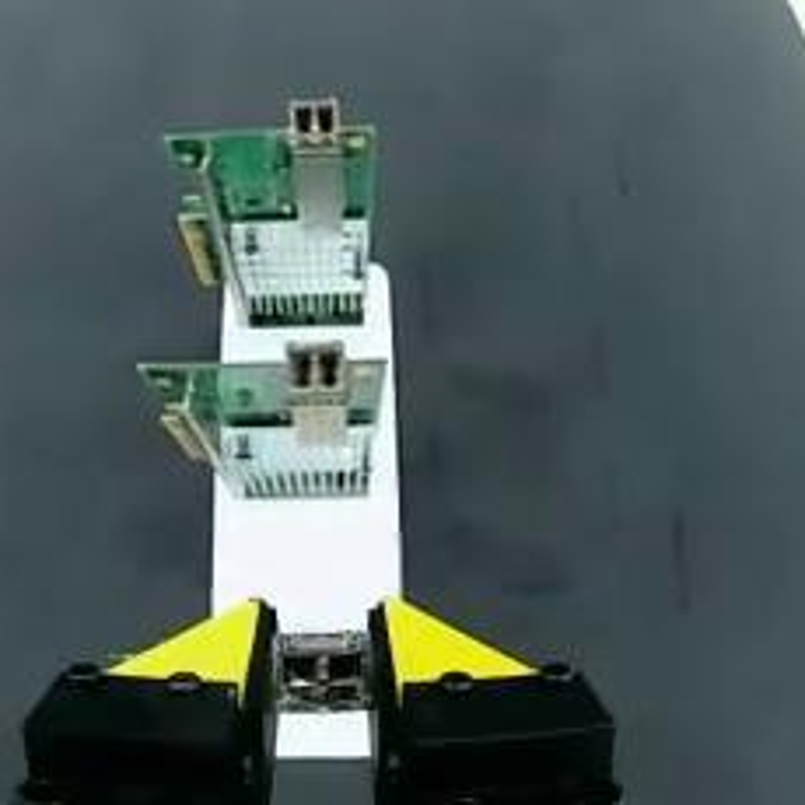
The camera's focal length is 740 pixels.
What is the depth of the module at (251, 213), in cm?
25.8
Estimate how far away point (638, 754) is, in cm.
26.8
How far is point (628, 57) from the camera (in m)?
0.427
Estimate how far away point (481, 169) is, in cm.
39.0
